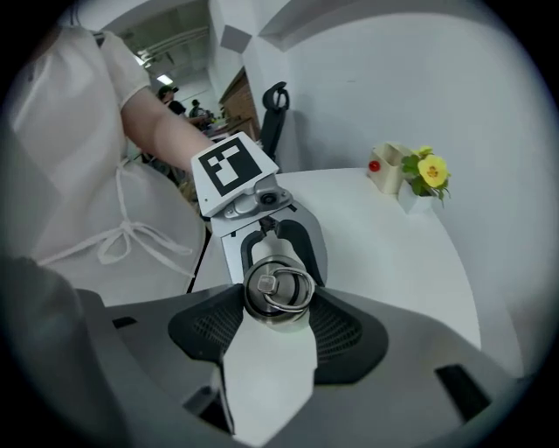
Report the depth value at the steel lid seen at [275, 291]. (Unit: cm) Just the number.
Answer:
8.8
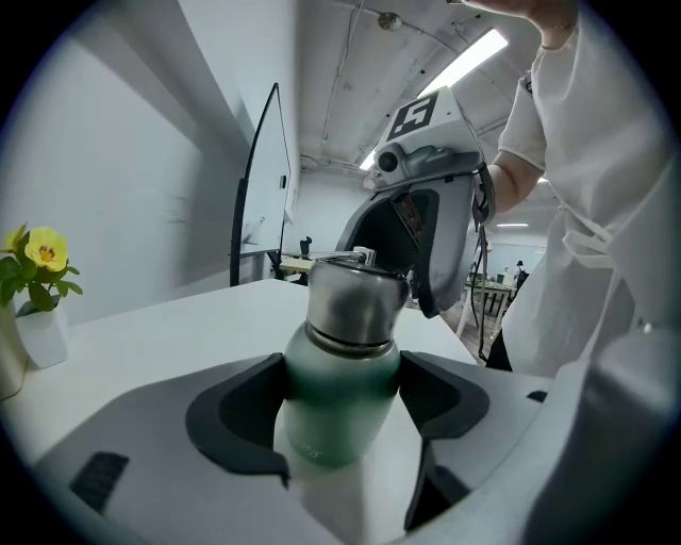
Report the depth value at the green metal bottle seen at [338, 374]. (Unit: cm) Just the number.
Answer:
7.4
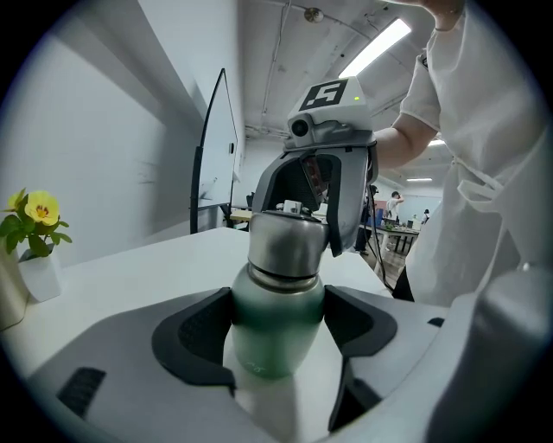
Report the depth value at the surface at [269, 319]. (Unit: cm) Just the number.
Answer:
7.6
